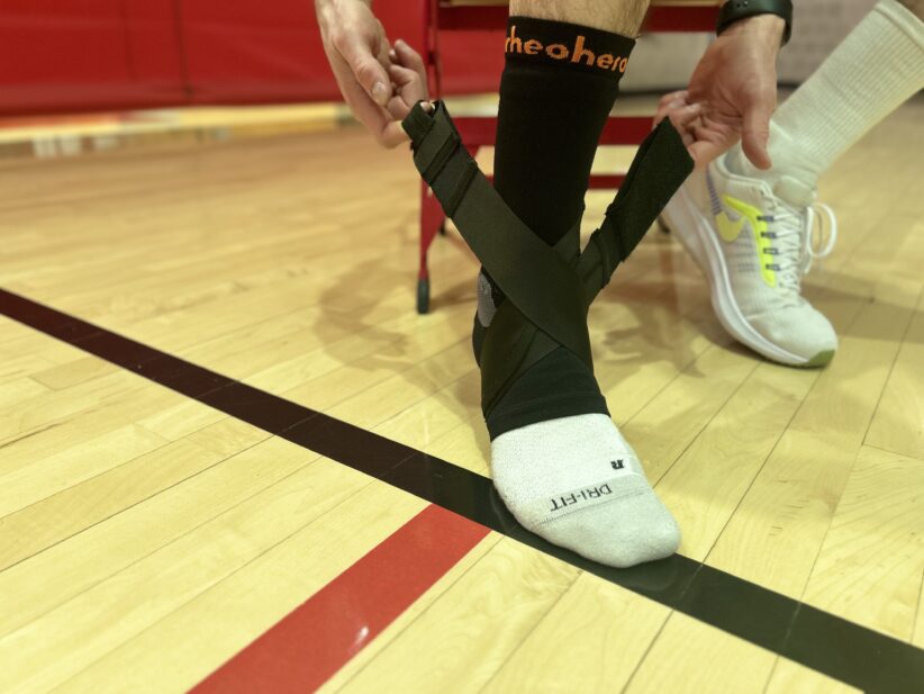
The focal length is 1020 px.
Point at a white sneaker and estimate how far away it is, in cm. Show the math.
Location: (758, 259)
Edges: (710, 164), (812, 364)
Size in pixels = √((812 − 710)² + (364 − 164)²) = 225 px
Real size ≈ 22.3 cm
Distance from the camera = focal length × real size ÷ size in pixels = 1020 × 22.3 ÷ 225 = 101.1 cm
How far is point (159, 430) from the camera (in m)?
0.832
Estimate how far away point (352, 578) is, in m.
0.658
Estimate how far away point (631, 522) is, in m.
0.674
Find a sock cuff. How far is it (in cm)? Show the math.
Location: (567, 46)
Edges: (507, 37), (628, 55)
Size in pixels = √((628 − 507)² + (55 − 37)²) = 122 px
Real size ≈ 8.5 cm
Distance from the camera = focal length × real size ÷ size in pixels = 1020 × 8.5 ÷ 122 = 71.1 cm
